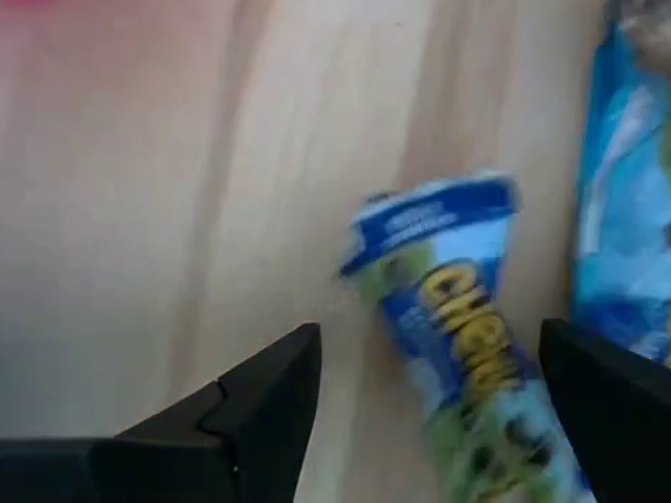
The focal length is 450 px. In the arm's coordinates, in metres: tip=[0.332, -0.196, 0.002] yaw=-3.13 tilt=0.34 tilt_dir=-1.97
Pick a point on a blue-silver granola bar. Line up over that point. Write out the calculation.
Blue-silver granola bar: pixel (446, 329)
Spot straight below the gripper: (428, 335)
Error right in the image ≈ 0.002 m
Error up in the image ≈ 0.004 m
Image right, in the arm's axes = (cos(yaw), sin(yaw)) = (cos(-3.13), sin(-3.13)) = (-1.000, -0.012)
Image up, in the arm's axes = (-sin(yaw), cos(yaw)) = (0.012, -1.000)
Move = error right × image right + error up × image up = 0.002 × (-1.000, -0.012) + 0.004 × (0.012, -1.000) = (-0.002, -0.004) m
Goal = tip + move = (0.332, -0.196) + (-0.002, -0.004) = (0.330, -0.200) m
Length of the move = √((-0.002)² + (-0.004)²) = 0.004 m
Lined up before the move (within 0.02 m)? 0.004 < 0.02, so yes
